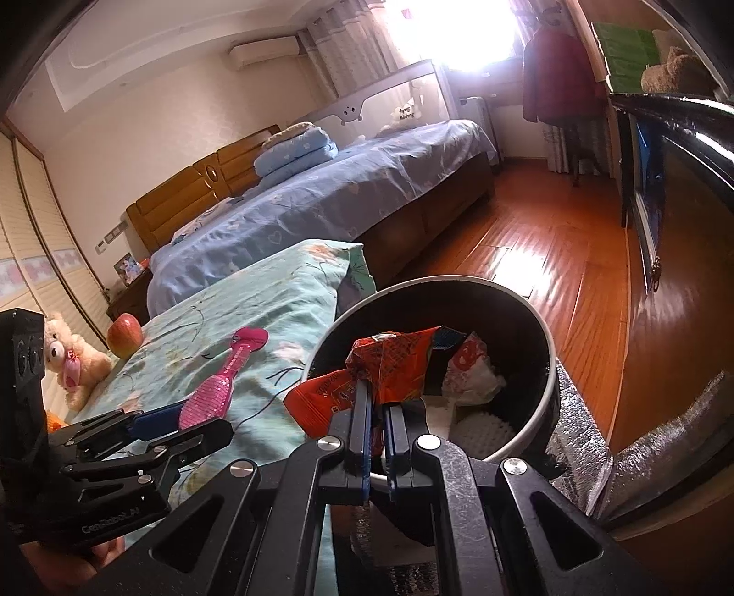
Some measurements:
Query: Distance of the point at x=231, y=475 from the lens? (in cm) Leave out the unit.
Result: 6.2
Query: If you stretched a string from the point at x=188, y=482 straight to the crumpled orange wrapper at x=390, y=372, how long would it be? (in cm) Leave out the unit.
Result: 18.4
Query: depth from camera for the crumpled orange wrapper at x=390, y=372
(in cm) Leave out the unit.
Result: 11.1
Query: Tell me the distance between the point at x=286, y=107 and the point at x=496, y=231. (in cm) Leave out the unit.
Result: 279.3
Query: Say whether the waste bin at x=549, y=361 sits closer to the lens than the point at x=395, y=415 does. Return a boolean.
Result: false
